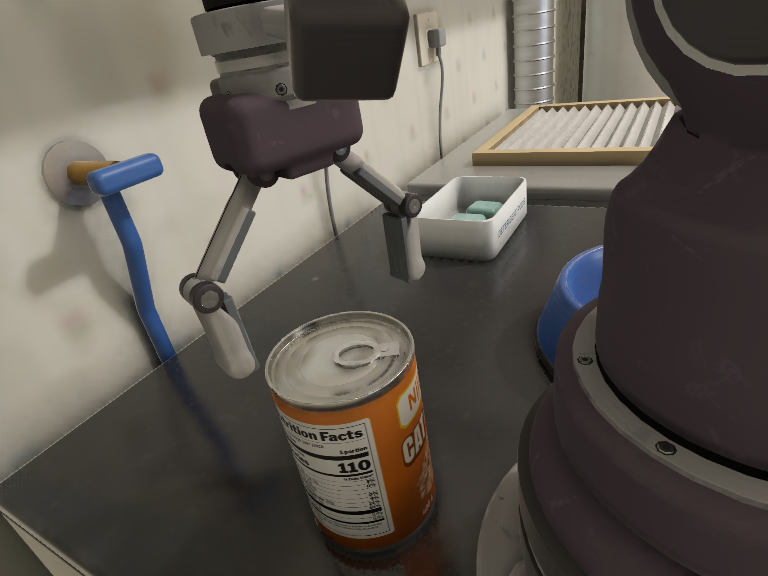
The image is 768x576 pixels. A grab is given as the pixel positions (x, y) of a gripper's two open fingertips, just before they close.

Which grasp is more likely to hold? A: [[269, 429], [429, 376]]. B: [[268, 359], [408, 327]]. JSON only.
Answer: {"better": "A", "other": "slips"}

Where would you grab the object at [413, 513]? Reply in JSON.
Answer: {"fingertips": [[266, 422], [432, 377]]}

